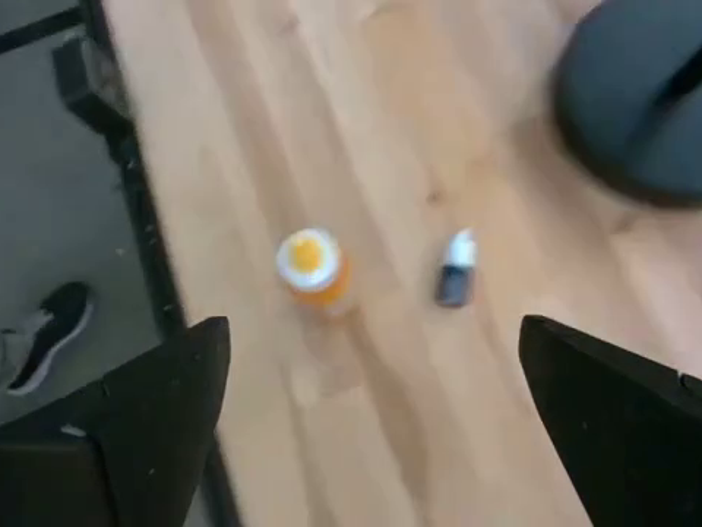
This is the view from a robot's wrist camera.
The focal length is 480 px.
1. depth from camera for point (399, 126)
0.333 m.
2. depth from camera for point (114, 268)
1.229 m.
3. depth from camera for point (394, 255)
0.312 m.
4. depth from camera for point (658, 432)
0.074 m.
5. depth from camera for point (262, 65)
0.354 m.
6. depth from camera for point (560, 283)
0.300 m.
